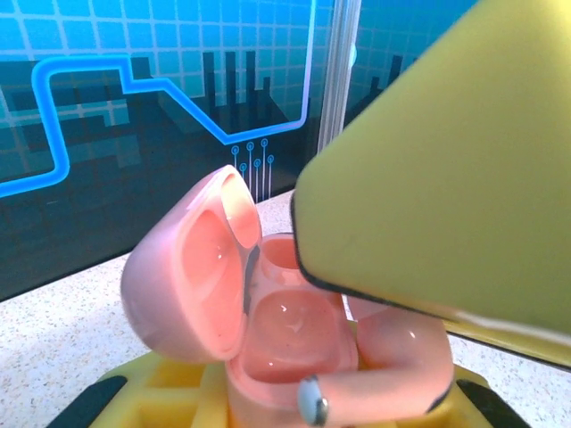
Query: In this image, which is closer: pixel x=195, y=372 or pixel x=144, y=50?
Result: pixel x=195, y=372
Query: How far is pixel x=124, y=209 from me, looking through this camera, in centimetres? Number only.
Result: 53.9
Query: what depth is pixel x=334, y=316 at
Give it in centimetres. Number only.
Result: 6.7
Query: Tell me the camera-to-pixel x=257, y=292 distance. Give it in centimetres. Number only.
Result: 7.1
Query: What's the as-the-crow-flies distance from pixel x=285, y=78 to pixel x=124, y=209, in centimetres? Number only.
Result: 38.2
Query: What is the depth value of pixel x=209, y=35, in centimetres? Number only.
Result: 53.1
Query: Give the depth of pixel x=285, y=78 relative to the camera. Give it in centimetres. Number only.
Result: 67.3
